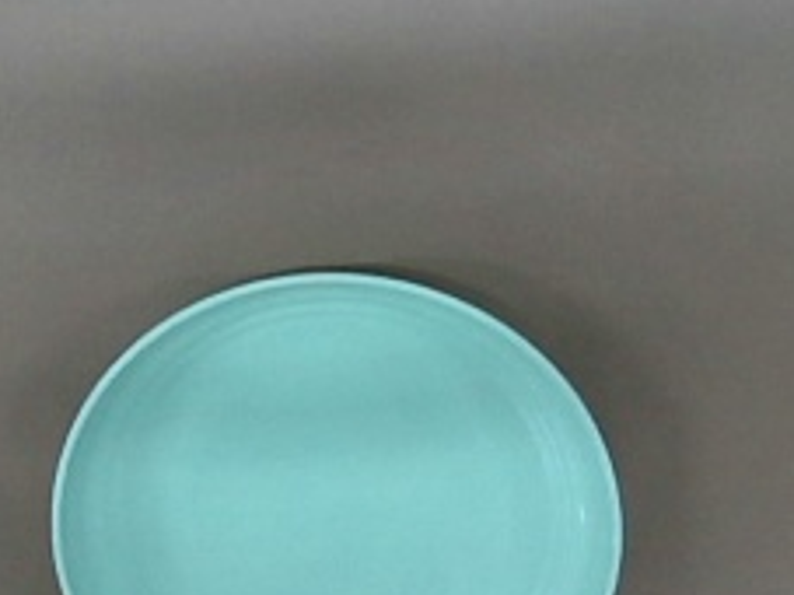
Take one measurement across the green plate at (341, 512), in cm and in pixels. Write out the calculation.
True span ~ 19.8 cm
Opposite edges: (54, 528), (620, 528)
Span in pixels = 620 - 54 = 566 px
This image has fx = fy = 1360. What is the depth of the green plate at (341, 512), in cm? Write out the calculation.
Depth = focal length * true span / span in pixels = 1360 * 19.8 / 566 = 47.6 cm
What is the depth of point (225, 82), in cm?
44.7
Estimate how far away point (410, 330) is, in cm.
46.6
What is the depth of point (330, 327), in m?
0.467
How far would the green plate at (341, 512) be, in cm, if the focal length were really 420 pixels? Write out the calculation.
Depth = focal length * true span / span in pixels = 420 * 19.8 / 566 = 14.7 cm
